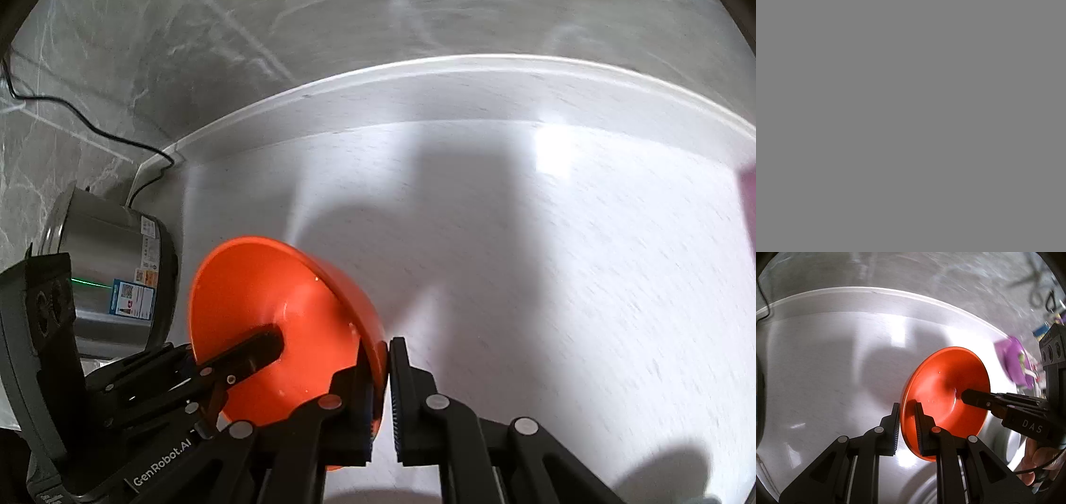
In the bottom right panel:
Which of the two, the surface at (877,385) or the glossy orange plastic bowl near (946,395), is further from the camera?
surface at (877,385)
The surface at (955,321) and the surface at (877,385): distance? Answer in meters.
0.209
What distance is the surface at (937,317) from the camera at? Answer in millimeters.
219
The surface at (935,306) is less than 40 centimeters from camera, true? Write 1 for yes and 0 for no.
1
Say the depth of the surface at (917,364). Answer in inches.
8.2
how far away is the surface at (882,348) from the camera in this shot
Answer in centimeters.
19.1
